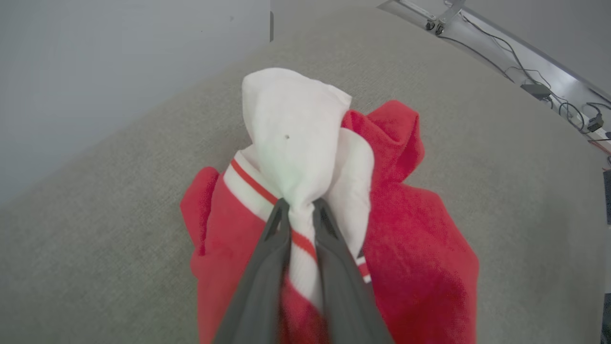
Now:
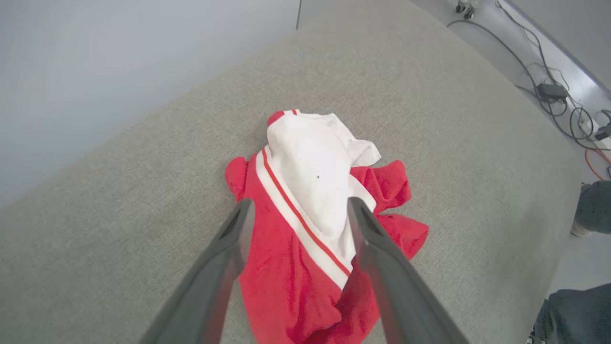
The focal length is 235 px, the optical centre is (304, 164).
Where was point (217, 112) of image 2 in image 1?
[171, 131]
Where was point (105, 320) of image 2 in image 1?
out of view
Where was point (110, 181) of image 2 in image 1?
[30, 226]
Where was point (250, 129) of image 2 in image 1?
[212, 146]
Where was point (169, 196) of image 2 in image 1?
[101, 239]
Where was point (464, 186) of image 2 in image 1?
[482, 186]
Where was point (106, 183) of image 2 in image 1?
[24, 229]
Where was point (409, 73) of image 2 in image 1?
[393, 71]
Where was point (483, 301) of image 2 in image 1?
[539, 333]
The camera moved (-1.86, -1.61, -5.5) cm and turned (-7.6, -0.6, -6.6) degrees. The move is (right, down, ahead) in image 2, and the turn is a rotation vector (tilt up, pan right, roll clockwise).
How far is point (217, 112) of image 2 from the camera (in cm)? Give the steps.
In image 1: (171, 131)
Lens distortion: small
Corrected for the turn = (171, 131) rotated by (7.6, 0.6, 6.6) degrees = (177, 83)
Disparity in x = 177 - 217 = -40 px
Pixels from centre = 177 - 304 = -127 px
Depth = (focal length · move right - pixels from centre · move ahead) / disparity = (235 · (-1.86) - (-127) · (-5.5)) / (-40) = (-437.1 - 698.5) / (-40) = -1135.6 / (-40) = 28.4 cm
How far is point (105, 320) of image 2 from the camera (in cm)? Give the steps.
In image 1: out of view, so can't triangulate
Depth by eye ≈ 17.5 cm
